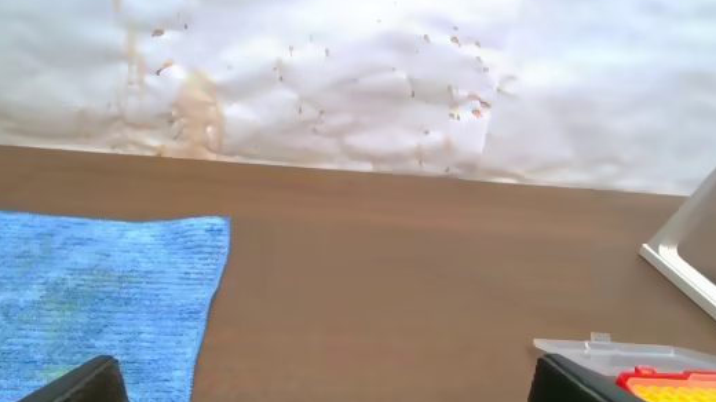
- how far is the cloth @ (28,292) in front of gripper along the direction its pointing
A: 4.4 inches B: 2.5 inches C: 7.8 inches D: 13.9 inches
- C
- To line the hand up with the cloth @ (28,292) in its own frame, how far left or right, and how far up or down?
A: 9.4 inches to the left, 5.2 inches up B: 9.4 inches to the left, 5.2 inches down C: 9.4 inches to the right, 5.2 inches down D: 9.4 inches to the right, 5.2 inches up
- B
